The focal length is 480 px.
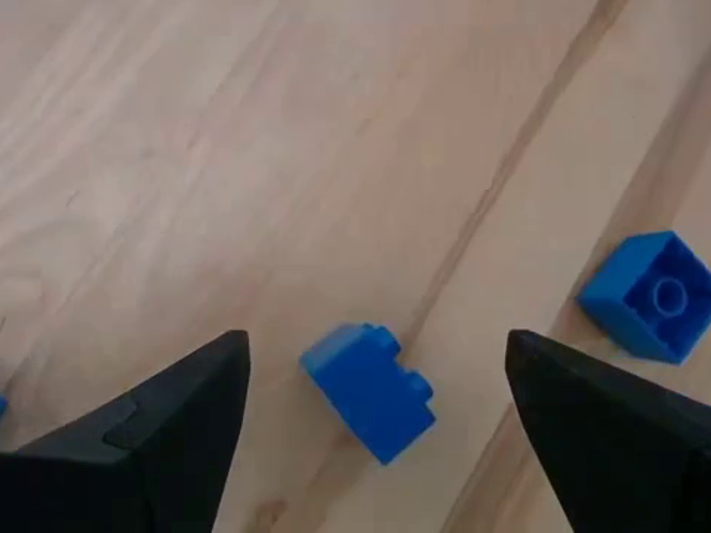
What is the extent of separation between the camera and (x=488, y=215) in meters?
0.171

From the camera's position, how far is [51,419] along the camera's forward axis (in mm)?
133

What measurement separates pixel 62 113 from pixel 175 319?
7.0cm

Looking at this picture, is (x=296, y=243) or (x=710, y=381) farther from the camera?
(x=710, y=381)

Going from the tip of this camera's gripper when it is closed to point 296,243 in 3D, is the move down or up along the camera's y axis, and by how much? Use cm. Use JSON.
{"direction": "up", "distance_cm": 2.8}

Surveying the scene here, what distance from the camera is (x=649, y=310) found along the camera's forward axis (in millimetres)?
162

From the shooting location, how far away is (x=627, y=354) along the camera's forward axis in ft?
0.601

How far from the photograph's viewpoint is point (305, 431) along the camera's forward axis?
152mm

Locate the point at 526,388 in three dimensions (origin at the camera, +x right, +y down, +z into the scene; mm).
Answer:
(34, 24, 96)

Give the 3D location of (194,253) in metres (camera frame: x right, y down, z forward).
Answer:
(-0.050, -0.004, 0.145)

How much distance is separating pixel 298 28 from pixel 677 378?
7.45 inches

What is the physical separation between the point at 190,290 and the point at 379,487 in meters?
0.089

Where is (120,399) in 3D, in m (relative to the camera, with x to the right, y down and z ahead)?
(-0.035, 0.020, 0.069)

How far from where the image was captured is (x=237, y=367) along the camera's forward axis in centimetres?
9.6

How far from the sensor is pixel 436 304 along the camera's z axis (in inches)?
6.49

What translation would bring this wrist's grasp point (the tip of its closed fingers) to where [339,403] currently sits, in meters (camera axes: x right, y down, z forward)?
(-0.008, 0.015, 0.014)

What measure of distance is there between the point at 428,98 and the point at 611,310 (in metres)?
0.095

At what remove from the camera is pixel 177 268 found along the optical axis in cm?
14.4

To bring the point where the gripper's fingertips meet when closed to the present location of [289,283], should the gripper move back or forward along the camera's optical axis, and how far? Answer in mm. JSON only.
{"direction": "forward", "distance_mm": 43}

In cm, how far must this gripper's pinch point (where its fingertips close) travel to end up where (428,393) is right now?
2.7

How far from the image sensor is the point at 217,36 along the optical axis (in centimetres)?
15.0

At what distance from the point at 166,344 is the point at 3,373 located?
0.045 meters

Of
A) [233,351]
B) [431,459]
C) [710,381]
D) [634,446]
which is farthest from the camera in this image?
[710,381]

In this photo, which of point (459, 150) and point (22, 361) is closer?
point (22, 361)

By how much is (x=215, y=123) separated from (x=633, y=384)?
0.425 feet

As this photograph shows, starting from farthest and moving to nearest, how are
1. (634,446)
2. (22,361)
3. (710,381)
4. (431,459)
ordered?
(710,381) → (431,459) → (22,361) → (634,446)

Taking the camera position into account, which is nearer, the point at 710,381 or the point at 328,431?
the point at 328,431
